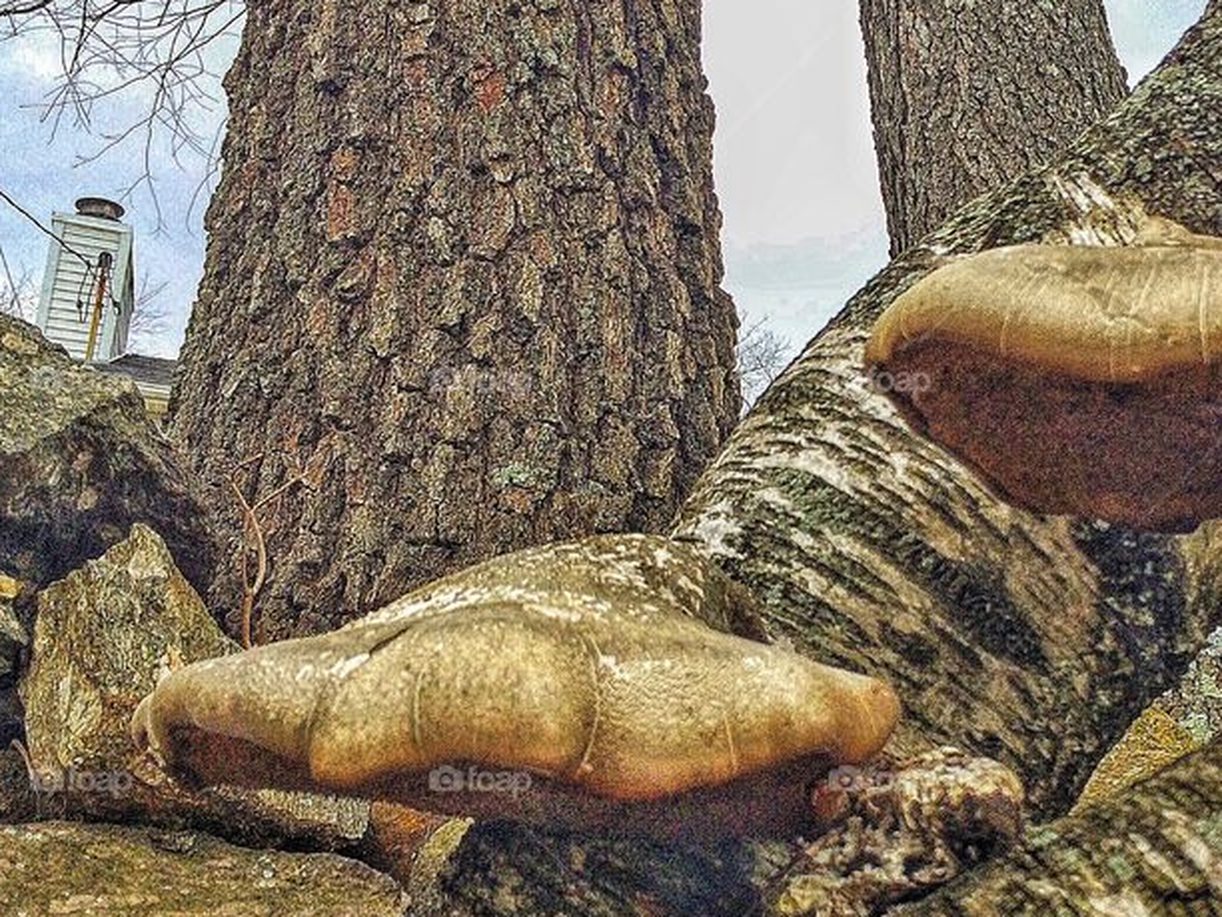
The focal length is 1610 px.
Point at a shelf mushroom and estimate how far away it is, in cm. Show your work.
Position in the image: (536, 704)
Edges: (140, 710), (895, 698)
Size in the image = √((895 - 140)² + (710 - 698)²) = 755 px
Actual size ≈ 17.1 cm
Depth = focal length × actual size / size in the image = 1610 × 17.1 / 755 = 36.5 cm
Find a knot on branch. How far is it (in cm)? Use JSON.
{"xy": [893, 840], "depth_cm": 40.1}
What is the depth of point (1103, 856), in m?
0.393
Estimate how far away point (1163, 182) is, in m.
0.476
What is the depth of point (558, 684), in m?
0.355
